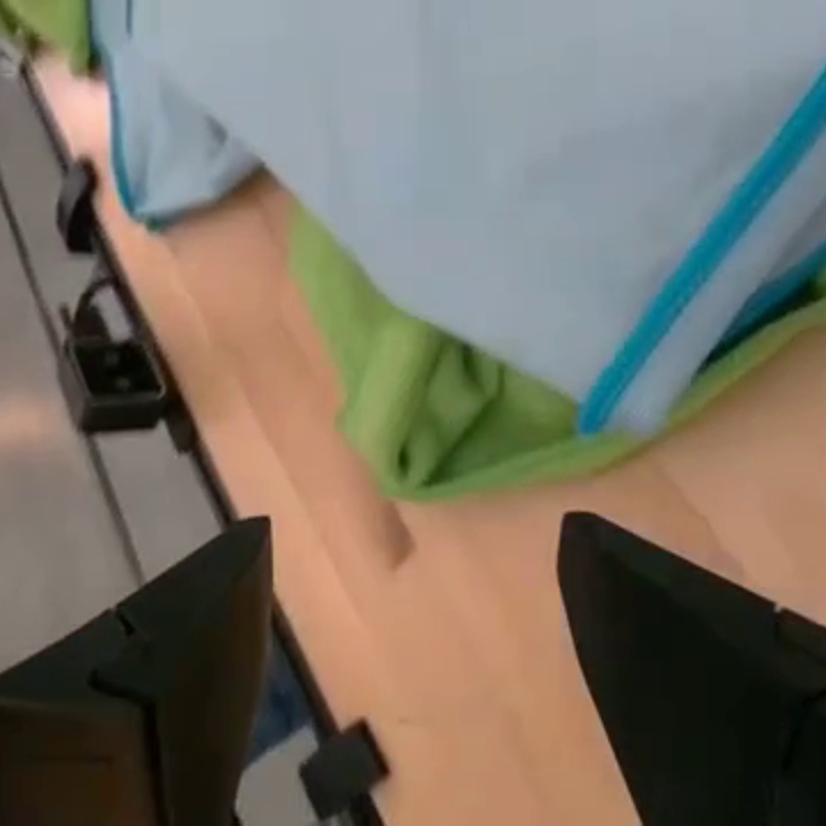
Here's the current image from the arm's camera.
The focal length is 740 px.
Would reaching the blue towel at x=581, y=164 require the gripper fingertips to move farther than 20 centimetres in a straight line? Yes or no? no
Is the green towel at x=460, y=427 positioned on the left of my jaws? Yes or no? no
